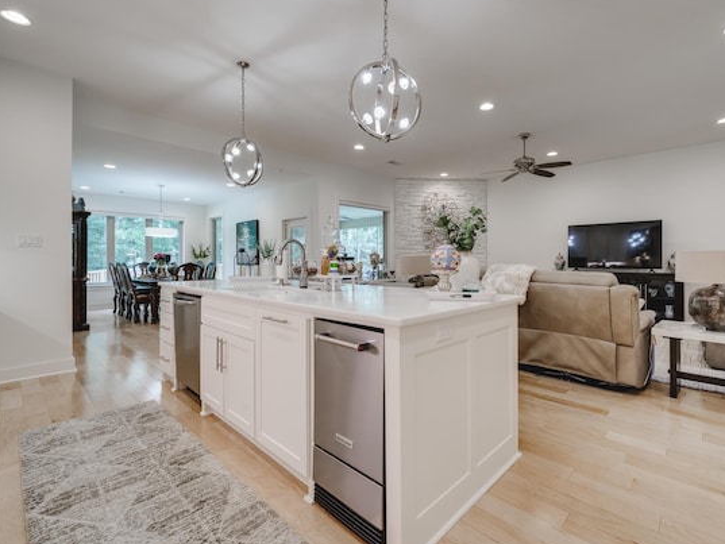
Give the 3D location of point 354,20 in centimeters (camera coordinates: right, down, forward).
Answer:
(-5, -180, 253)

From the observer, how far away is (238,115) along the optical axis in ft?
14.0

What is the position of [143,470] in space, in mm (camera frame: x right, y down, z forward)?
(-1111, 1016, 1910)

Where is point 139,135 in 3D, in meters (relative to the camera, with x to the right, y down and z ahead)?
(-2.60, -1.61, 4.34)

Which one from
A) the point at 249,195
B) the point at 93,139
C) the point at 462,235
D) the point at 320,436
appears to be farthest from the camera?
the point at 249,195

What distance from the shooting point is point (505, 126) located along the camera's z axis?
443 cm

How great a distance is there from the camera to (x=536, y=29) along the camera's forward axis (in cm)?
253

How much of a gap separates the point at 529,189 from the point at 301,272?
5867 millimetres

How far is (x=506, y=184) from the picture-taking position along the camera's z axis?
708 cm

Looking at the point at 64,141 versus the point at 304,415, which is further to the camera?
the point at 64,141

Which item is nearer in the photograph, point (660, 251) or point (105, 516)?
point (105, 516)

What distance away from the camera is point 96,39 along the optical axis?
113 inches

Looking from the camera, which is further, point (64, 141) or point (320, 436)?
point (64, 141)

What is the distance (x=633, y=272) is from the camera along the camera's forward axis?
217 inches

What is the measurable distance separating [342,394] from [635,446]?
5.92ft

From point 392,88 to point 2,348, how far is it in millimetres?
3895

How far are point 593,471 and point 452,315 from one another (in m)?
1.24

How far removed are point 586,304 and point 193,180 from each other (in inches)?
263

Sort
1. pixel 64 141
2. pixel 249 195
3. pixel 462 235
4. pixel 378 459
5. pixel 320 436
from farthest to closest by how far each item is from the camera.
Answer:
pixel 249 195 > pixel 64 141 > pixel 462 235 > pixel 320 436 > pixel 378 459

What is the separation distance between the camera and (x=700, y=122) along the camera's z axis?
4154mm

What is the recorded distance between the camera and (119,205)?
28.4ft

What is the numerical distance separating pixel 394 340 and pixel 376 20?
2.42 m

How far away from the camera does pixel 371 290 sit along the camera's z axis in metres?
2.37
